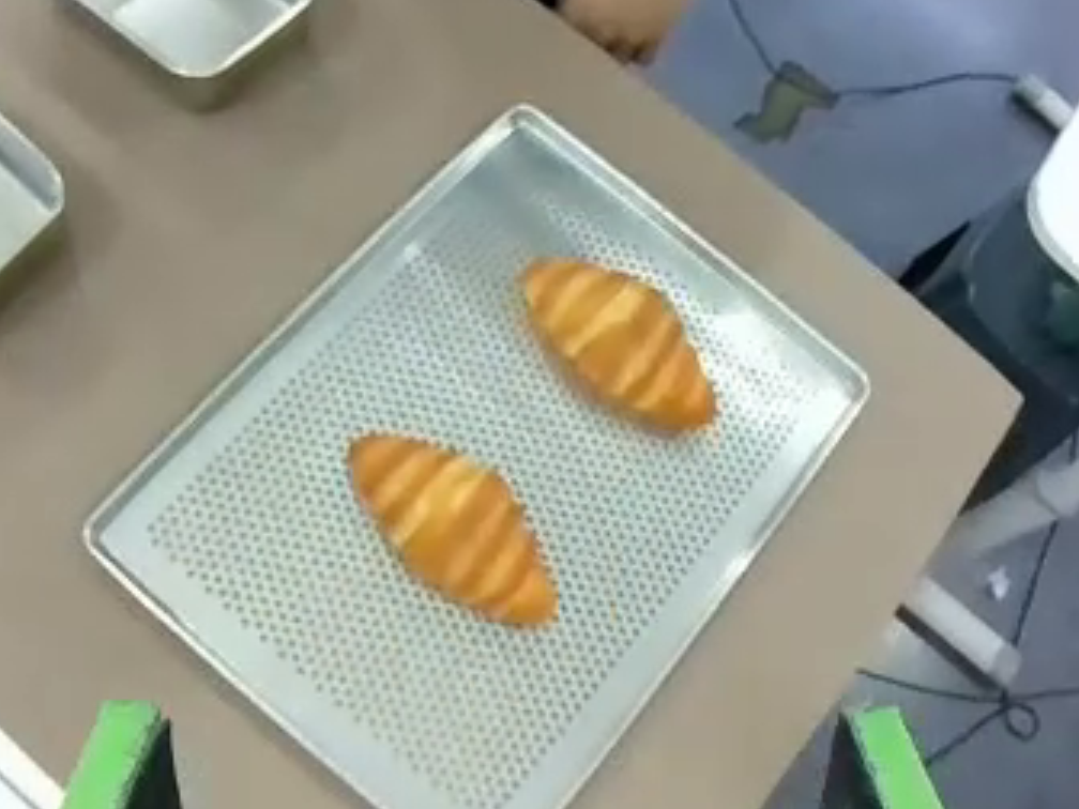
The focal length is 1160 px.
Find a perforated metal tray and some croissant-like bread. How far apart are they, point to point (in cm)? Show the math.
Perforated metal tray: pixel (460, 720), depth ≈ 63.5 cm
Croissant-like bread: pixel (447, 512), depth ≈ 62.8 cm
Gap across the image ≈ 12.0 cm
Depth gap = 63.5 - 62.8 = 0.7 cm
Distance = √(gap across the image² + depth gap²) = √(12.0² + 0.7²) = 12.0 cm
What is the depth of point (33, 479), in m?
0.642
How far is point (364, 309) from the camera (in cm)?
71.0
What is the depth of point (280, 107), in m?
0.751
